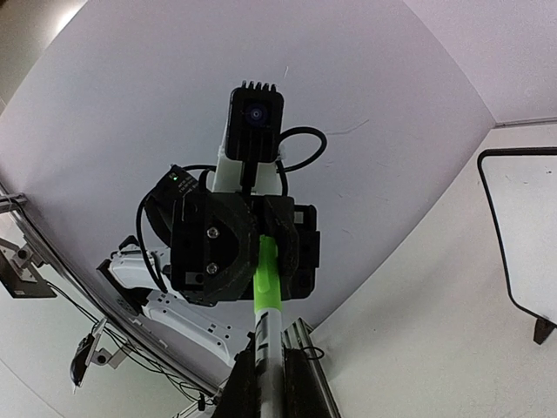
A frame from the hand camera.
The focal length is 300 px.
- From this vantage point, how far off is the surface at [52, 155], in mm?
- It's 589 mm away.
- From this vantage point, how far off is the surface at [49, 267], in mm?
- It's 702 mm away.
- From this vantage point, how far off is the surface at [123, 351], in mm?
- It's 700 mm away.
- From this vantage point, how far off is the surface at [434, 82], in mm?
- It's 634 mm away.
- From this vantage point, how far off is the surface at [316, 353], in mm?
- It's 580 mm away.
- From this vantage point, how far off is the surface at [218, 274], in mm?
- It's 163 mm away.
